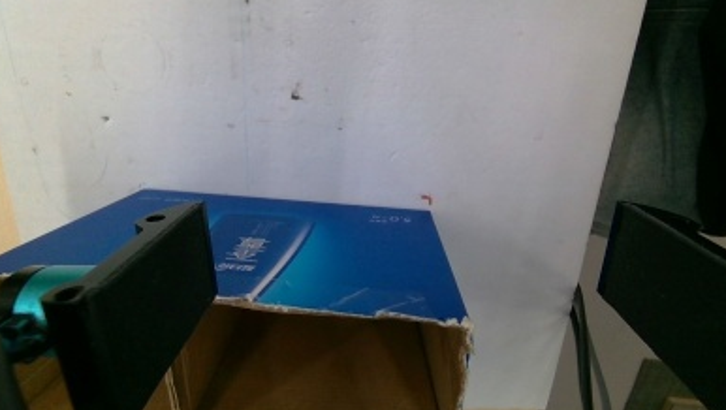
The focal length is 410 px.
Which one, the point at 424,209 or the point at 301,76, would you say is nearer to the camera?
the point at 301,76

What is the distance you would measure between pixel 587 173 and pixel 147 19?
365 millimetres

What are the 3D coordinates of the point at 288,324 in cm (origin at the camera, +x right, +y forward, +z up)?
(-6.1, 33.6, -9.8)

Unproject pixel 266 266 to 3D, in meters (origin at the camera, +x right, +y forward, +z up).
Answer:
(-0.053, 0.227, -0.034)

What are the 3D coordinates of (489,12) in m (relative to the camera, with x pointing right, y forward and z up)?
(0.094, 0.299, 0.143)

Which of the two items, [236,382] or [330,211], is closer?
[236,382]

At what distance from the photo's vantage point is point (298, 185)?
0.34 metres

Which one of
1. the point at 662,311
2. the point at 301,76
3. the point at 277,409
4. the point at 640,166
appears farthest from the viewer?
the point at 640,166

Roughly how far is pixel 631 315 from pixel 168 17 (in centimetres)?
33.8

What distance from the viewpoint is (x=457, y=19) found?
0.30 m

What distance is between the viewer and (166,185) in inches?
13.51

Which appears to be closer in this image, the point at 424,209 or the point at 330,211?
the point at 330,211

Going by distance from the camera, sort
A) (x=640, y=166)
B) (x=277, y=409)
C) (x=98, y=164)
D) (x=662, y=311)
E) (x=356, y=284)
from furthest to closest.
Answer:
(x=640, y=166) > (x=98, y=164) > (x=277, y=409) > (x=356, y=284) > (x=662, y=311)

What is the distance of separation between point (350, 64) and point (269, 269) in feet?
0.56

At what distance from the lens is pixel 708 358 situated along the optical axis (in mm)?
71

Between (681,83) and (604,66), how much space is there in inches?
5.44

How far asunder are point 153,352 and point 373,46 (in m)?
0.28

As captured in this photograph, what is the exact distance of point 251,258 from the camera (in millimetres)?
236

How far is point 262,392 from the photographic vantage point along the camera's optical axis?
0.27 metres

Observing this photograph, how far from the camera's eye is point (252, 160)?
13.20 inches

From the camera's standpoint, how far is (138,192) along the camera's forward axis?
1.099 ft

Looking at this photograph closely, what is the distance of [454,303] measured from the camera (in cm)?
20.5

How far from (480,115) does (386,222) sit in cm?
11.3
